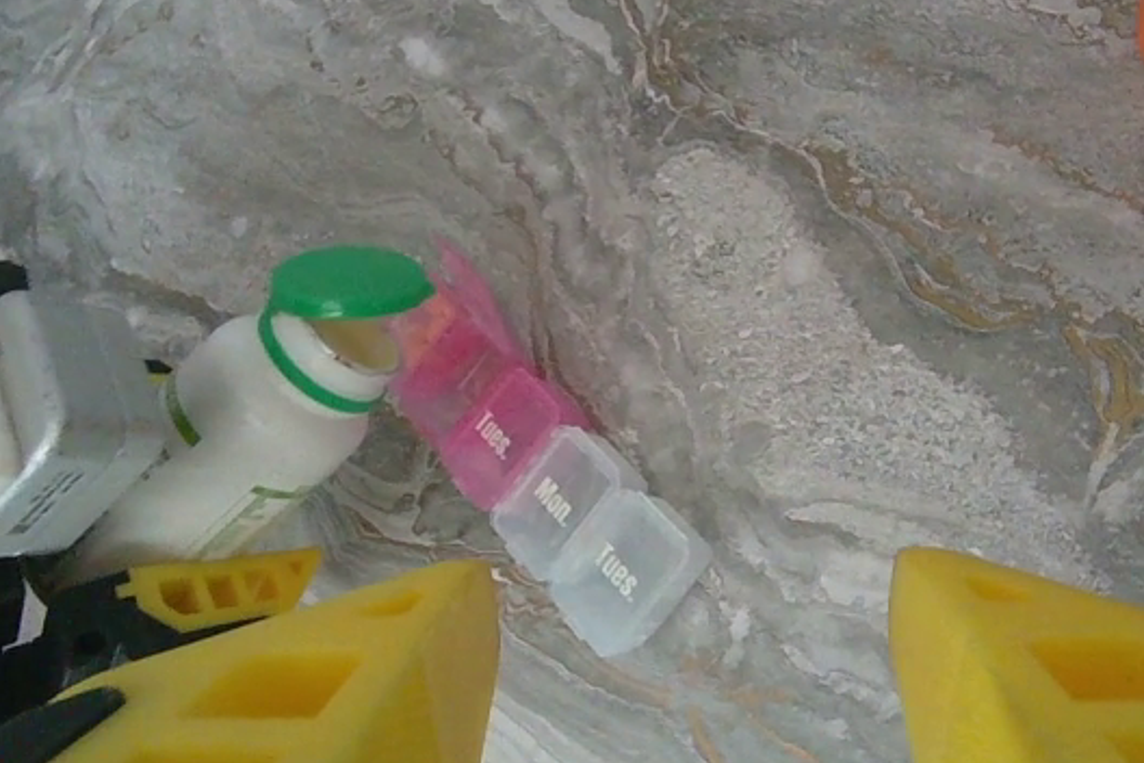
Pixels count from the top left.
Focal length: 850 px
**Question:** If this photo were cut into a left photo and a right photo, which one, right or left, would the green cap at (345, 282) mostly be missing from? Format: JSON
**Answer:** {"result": "right"}

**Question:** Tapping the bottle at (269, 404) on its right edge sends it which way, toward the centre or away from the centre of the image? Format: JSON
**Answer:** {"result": "away from the centre"}

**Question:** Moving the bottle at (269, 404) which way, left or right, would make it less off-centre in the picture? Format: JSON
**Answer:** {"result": "right"}

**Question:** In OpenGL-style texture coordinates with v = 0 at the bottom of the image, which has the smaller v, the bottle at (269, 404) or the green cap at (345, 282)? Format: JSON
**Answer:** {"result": "the bottle"}

